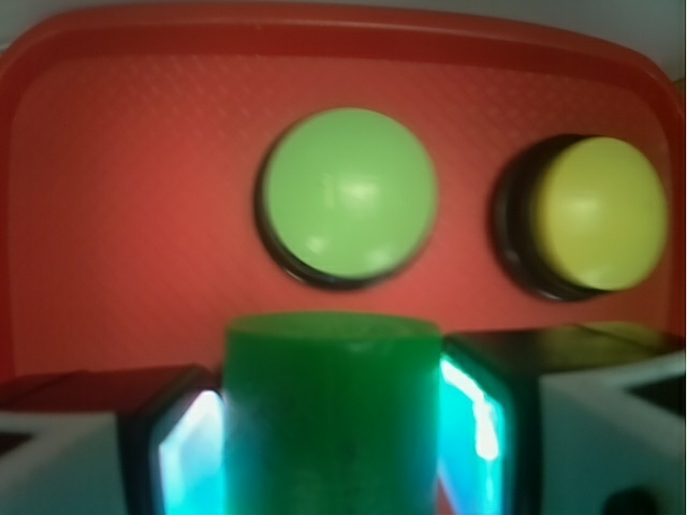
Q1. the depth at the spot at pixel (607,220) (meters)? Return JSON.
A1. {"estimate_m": 0.146}

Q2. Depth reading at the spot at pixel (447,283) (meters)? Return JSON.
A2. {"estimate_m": 0.176}

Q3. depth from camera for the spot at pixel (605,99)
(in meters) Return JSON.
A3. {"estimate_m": 0.181}

